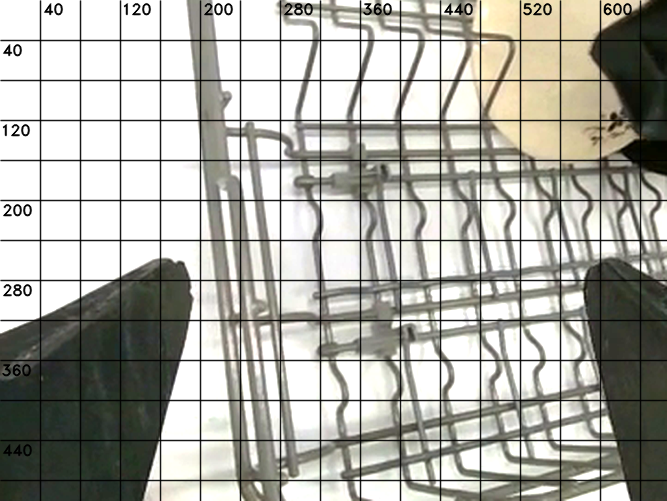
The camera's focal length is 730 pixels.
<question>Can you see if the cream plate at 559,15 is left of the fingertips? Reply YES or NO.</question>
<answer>NO</answer>
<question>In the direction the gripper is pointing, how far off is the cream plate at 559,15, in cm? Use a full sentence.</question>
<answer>The forward distance from the fingertips along the gripper's axis to the cream plate at 559,15 is 24.6 centimetres.</answer>
